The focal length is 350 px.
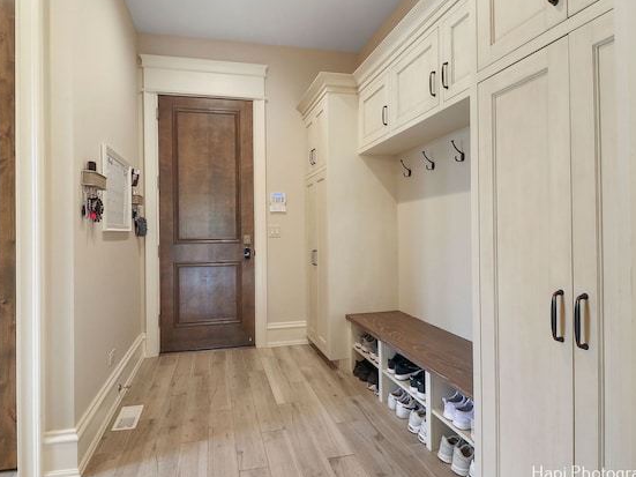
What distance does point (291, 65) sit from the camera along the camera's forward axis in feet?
11.6

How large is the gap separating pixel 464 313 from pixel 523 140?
4.51 feet

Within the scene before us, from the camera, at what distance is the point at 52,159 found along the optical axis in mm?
1575

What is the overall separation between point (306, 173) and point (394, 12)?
5.15 feet

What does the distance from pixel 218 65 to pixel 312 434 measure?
10.4 feet

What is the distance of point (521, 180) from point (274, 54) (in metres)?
3.08

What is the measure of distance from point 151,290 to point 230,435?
1725mm

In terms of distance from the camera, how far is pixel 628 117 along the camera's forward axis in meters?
0.71

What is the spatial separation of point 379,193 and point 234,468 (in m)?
2.13

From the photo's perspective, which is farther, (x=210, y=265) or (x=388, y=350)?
(x=210, y=265)

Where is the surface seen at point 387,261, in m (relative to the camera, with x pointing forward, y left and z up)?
(2.92, -0.56, -0.19)

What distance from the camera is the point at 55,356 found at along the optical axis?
1.57 meters

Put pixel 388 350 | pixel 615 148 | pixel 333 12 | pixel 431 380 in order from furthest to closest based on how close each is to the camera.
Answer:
pixel 333 12
pixel 388 350
pixel 431 380
pixel 615 148

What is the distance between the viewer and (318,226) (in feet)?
10.1

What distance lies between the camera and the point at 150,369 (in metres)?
2.86

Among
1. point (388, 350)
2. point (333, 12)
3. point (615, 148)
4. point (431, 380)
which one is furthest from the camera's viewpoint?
point (333, 12)

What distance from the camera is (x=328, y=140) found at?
110 inches

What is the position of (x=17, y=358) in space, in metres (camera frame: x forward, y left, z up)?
(1.50, 1.35, -0.54)

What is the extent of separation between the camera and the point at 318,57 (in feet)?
11.8

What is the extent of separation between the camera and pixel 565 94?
0.98 meters

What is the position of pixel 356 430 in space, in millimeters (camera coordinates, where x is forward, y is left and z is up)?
(1989, -208, -1075)

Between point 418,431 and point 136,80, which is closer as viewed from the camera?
point 418,431

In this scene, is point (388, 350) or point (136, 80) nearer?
point (388, 350)
